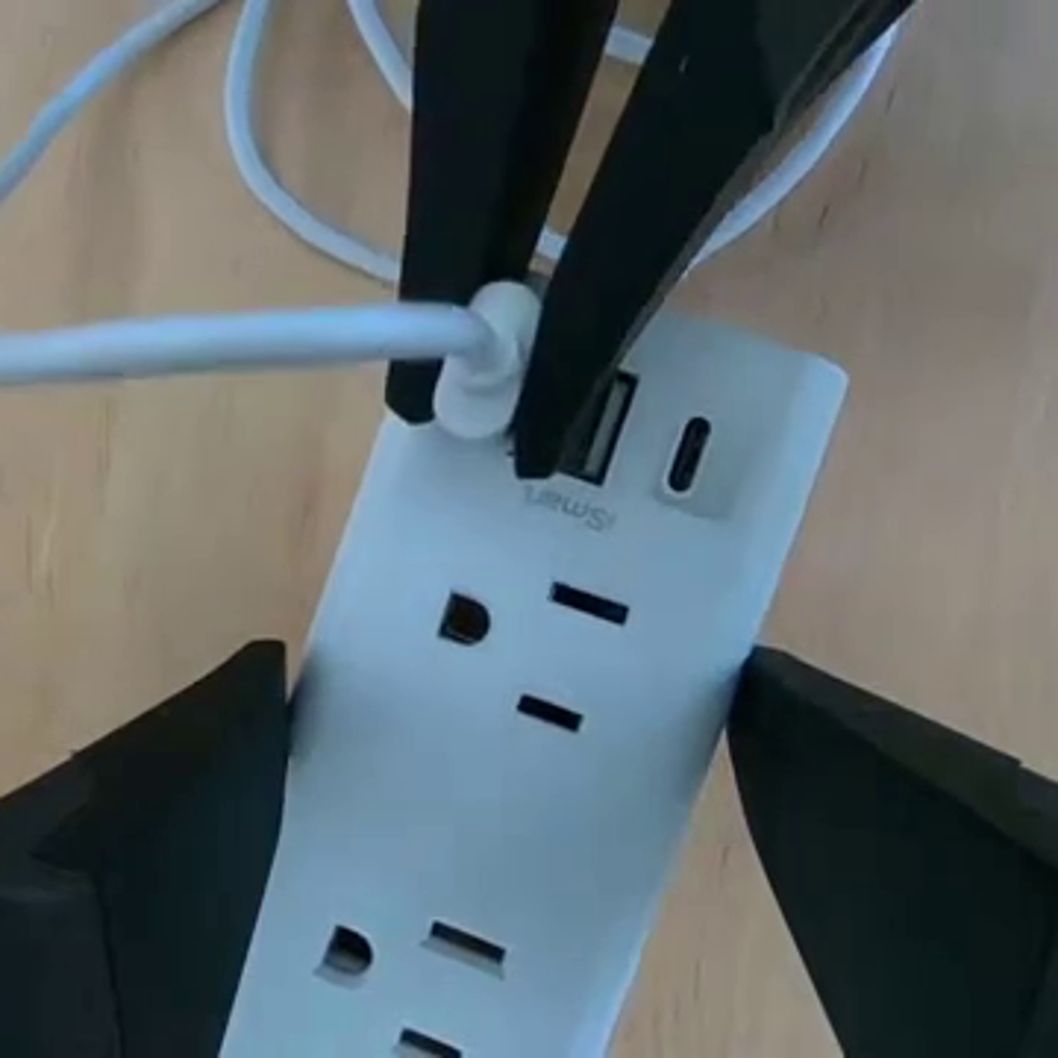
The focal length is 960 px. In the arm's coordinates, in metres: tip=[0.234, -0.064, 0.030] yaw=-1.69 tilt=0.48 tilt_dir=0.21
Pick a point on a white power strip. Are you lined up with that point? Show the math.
White power strip: at (539, 706)
Where the gripper would land: (502, 705)
Error right in the image ≈ 0.004 m
Error up in the image ≈ -0.001 m
Image right, in the arm's axes = (cos(yaw), sin(yaw)) = (cos(-1.69), sin(-1.69)) = (-0.119, -0.993)
Image up, in the arm's axes = (-sin(yaw), cos(yaw)) = (0.993, -0.119)
Move = error right · image right + error up · image up = 0.004 · (-0.119, -0.993) + (-0.001) · (0.993, -0.119) = (-0.001, -0.004) m
New position = tip + move = (0.234, -0.064) + (-0.001, -0.004) = (0.233, -0.068) m
Length of the move = √((-0.001)² + (-0.004)²) = 0.004 m
Lined up (within 0.02 m)? 0.004 < 0.02, so yes
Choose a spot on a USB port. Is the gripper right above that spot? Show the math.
USB port: at (609, 433)
Where the gripper would land: (502, 705)
Error right in the image ≈ 0.013 m
Error up in the image ≈ 0.029 m
Image right, in the arm's axes = (cos(yaw), sin(yaw)) = (cos(-1.69), sin(-1.69)) = (-0.119, -0.993)
Image up, in the arm's axes = (-sin(yaw), cos(yaw)) = (0.993, -0.119)
Move = error right · image right + error up · image up = 0.013 · (-0.119, -0.993) + 0.029 · (0.993, -0.119) = (0.027, -0.016) m
New position = tip + move = (0.234, -0.064) + (0.027, -0.016) = (0.261, -0.080) m
Length of the move = √(0.027² + (-0.016)²) = 0.031 m
Lined up (within 0.02 m)? 0.031 ≥ 0.02, so no
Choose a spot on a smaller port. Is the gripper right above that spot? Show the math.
Smaller port: at (686, 456)
Where the gripper would land: (502, 705)
Error right in the image ≈ 0.020 m
Error up in the image ≈ 0.027 m
Image right, in the arm's axes = (cos(yaw), sin(yaw)) = (cos(-1.69), sin(-1.69)) = (-0.119, -0.993)
Image up, in the arm's axes = (-sin(yaw), cos(yaw)) = (0.993, -0.119)
Move = error right · image right + error up · image up = 0.020 · (-0.119, -0.993) + 0.027 · (0.993, -0.119) = (0.024, -0.023) m
New position = tip + move = (0.234, -0.064) + (0.024, -0.023) = (0.258, -0.087) m
Length of the move = √(0.024² + (-0.023)²) = 0.033 m
Lined up (within 0.02 m)? 0.033 ≥ 0.02, so no
